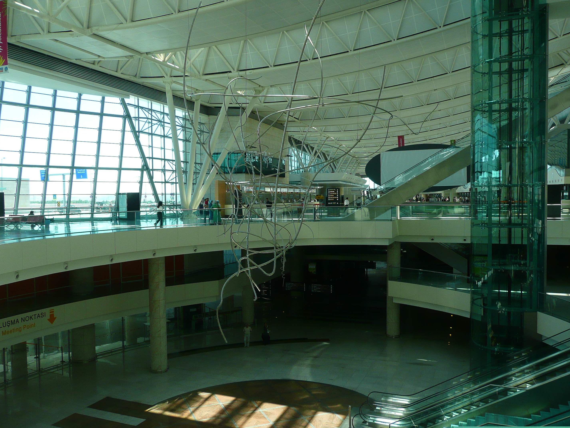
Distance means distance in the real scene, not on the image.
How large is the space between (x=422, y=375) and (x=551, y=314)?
20.5 feet

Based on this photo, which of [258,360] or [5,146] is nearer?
[258,360]

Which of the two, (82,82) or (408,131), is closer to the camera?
(82,82)

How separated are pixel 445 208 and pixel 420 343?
6368 mm

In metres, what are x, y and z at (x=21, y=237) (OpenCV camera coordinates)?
(-7.07, 0.63, 11.84)

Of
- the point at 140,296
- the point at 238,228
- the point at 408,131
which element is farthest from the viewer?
the point at 408,131

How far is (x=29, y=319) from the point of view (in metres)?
15.3

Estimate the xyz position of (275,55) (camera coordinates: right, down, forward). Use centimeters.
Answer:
(-50, -802, 2254)

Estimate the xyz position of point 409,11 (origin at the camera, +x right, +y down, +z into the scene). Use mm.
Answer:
(5470, -8881, 19617)

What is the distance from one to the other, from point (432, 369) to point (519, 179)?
9031 mm

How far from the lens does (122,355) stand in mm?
20237

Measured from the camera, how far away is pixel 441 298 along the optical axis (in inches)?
712

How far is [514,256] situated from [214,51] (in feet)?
60.4

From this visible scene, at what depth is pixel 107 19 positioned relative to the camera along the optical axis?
17.4 m

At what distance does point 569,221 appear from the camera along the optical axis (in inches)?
709

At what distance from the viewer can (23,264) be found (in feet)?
38.5

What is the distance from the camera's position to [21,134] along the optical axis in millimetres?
23080

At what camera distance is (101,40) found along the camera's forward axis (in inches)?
749

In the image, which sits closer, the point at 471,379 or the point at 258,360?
the point at 471,379

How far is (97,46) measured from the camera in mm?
20627

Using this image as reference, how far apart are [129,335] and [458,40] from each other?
72.0 feet

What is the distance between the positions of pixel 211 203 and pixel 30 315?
44.0ft

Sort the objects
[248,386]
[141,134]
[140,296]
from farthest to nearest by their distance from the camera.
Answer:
[141,134]
[140,296]
[248,386]
